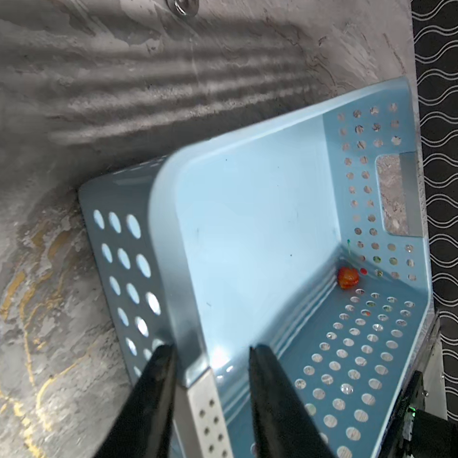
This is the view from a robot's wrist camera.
How far must the fingertips go to be at the light blue perforated basket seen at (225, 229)? 130 mm
